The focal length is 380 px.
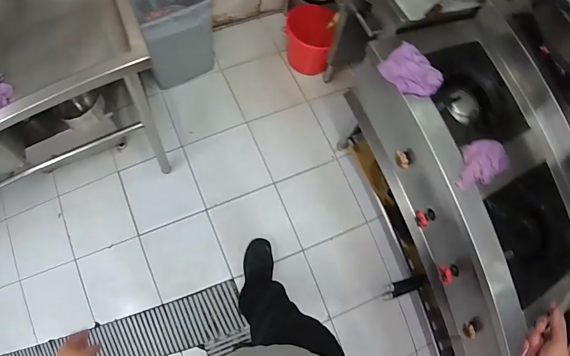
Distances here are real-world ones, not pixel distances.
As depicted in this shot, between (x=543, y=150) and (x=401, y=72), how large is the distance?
524 mm

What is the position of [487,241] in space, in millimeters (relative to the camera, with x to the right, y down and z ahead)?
(509, 146, 836)

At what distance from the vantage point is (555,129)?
3.035 ft

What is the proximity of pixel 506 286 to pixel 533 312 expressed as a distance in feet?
0.425

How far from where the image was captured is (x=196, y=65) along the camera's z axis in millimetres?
1669

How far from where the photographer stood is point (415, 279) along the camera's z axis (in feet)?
4.471

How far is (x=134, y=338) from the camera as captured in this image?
1.412 metres

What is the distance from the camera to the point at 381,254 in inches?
63.31

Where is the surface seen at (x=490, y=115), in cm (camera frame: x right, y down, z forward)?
(56.9, -17.4, 92.7)

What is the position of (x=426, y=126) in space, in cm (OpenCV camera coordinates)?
(36.2, -13.0, 91.3)

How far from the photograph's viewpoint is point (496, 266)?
0.815 meters

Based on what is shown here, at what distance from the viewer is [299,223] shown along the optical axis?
64.07 inches

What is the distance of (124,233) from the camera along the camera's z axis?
1.498 m

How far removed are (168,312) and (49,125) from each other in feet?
2.930

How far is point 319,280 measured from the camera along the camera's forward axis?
155.7 centimetres

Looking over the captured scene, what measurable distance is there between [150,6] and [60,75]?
0.762m
